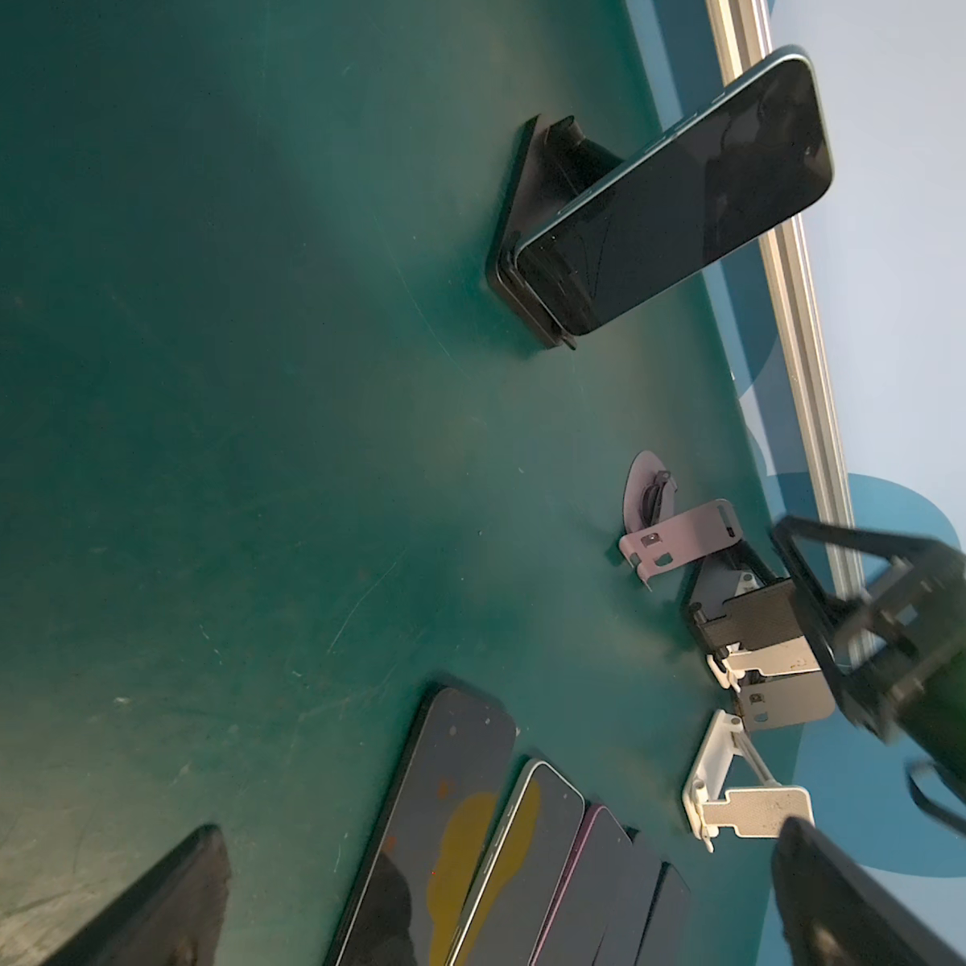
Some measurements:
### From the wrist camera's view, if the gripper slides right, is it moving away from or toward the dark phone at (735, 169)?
toward

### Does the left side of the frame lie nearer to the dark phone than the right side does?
no

